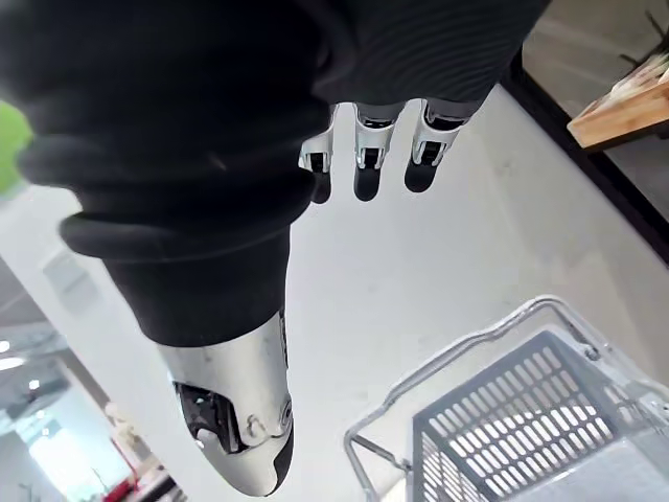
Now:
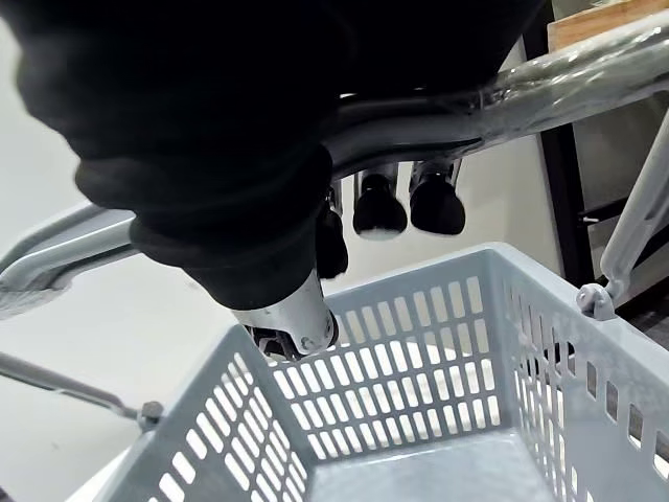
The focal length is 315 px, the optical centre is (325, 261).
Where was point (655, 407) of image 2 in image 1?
out of view
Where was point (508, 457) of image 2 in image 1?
out of view
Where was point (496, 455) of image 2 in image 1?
out of view
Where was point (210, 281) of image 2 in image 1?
on the gripper
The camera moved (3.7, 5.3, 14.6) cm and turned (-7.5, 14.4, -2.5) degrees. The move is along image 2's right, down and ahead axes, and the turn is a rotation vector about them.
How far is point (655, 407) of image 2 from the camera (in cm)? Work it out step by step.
Match in image 1: out of view, so can't triangulate
Depth ≈ 12.0 cm
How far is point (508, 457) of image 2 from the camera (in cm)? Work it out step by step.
Match in image 1: out of view, so can't triangulate
Depth ≈ 28.3 cm
